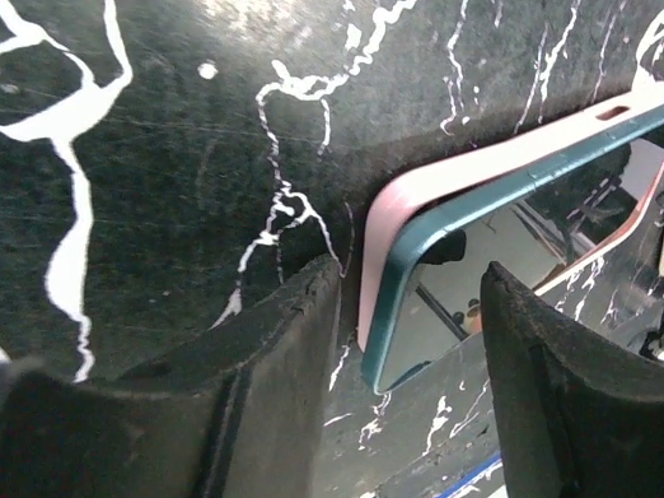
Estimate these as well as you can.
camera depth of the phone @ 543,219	17.0 centimeters
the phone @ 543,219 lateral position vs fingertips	Right: 4.2 centimeters
